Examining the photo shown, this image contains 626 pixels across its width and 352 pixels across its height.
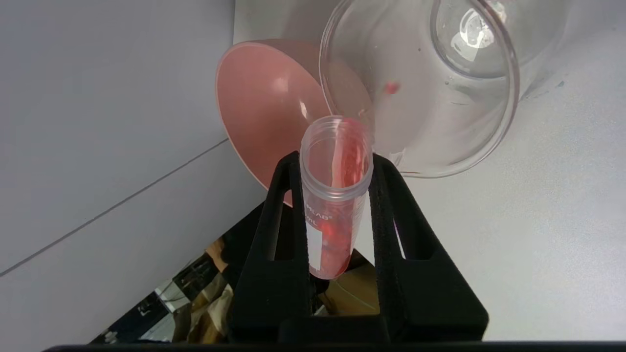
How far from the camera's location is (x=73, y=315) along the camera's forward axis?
0.463m

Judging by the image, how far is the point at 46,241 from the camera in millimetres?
329

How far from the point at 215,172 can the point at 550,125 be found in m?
0.447

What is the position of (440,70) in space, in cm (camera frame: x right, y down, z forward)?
(9.0, -7.1, 21.7)

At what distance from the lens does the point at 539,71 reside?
18.0 centimetres

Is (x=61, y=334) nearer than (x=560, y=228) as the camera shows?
No

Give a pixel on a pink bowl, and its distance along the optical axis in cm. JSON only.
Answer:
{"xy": [264, 113], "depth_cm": 31.0}

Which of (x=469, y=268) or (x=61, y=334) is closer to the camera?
(x=469, y=268)

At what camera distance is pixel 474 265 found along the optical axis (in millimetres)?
296

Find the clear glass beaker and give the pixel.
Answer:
(439,121)

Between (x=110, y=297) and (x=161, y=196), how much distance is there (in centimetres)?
22.4

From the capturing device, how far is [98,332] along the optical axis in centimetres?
57.2

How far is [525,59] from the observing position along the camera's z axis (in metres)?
0.180

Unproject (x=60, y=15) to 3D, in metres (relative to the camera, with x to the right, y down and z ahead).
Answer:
(-0.163, -0.103, 0.204)

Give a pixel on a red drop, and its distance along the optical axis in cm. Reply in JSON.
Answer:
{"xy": [390, 88], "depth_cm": 25.3}

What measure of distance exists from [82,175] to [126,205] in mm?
94

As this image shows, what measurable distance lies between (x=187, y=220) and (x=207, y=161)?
144mm

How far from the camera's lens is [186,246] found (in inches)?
24.93

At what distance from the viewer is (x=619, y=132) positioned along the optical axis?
0.562 feet

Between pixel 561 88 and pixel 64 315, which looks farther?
pixel 64 315
